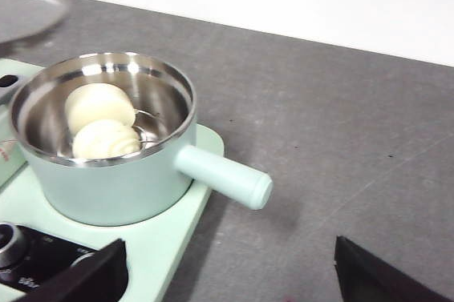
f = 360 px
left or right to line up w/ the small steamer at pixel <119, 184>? Looks like left.
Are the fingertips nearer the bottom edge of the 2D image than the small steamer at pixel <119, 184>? Yes.
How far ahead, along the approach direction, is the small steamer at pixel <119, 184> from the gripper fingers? 16.1 cm in the pointing direction.
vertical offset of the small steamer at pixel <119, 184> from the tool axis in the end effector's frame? It's 5.0 cm down in the gripper's frame.
